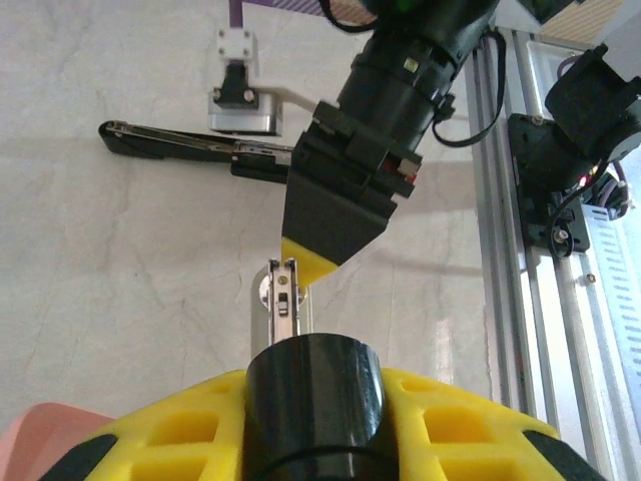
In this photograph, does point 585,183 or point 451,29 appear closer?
point 451,29

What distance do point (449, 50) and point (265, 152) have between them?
23.6 cm

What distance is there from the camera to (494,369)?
34.8cm

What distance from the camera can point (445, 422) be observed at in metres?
0.070

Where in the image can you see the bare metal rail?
(284, 306)

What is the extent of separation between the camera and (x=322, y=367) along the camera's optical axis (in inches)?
2.81

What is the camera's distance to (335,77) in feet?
1.720

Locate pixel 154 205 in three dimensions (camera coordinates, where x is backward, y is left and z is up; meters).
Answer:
(-0.394, 0.161, 0.036)

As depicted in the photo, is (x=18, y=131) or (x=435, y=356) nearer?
(x=435, y=356)

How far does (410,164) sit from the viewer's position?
0.200 m

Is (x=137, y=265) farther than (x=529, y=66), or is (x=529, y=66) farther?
(x=529, y=66)

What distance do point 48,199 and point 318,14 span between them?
1.509 ft

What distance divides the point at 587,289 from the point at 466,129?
0.234 m

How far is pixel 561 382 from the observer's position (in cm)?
34.9

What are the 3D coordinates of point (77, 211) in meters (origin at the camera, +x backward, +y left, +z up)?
(-0.381, 0.231, 0.029)

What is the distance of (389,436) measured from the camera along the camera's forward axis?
6.9 centimetres

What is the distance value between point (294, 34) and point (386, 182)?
1.468 feet

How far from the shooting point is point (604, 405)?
0.341m
